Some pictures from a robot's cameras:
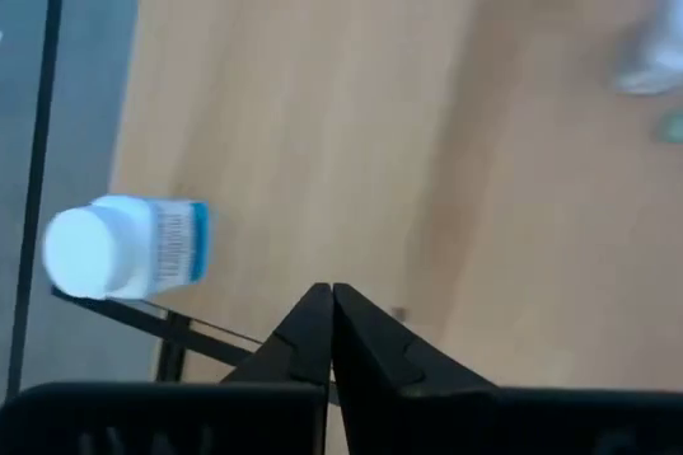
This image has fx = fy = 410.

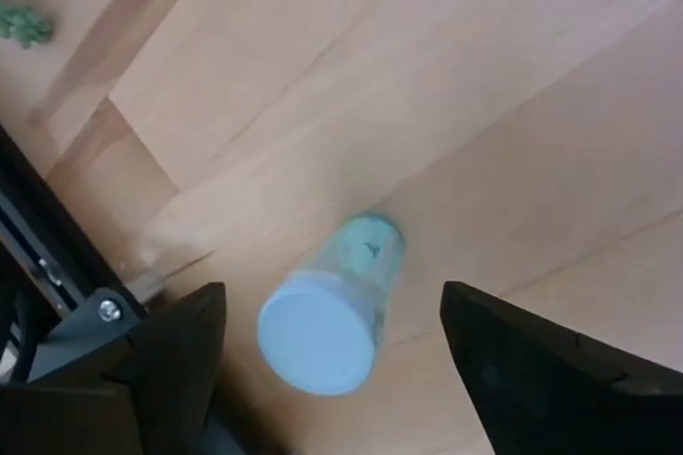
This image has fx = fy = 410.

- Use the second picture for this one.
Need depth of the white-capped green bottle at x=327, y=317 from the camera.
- About 8.1 cm.
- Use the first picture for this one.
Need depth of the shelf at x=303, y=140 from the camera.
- Roughly 22.8 cm from the viewpoint.
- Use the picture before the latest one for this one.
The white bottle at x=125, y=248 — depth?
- Looks like 17.8 cm.
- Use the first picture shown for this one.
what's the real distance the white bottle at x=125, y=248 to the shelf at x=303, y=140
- They're about 10.9 cm apart.
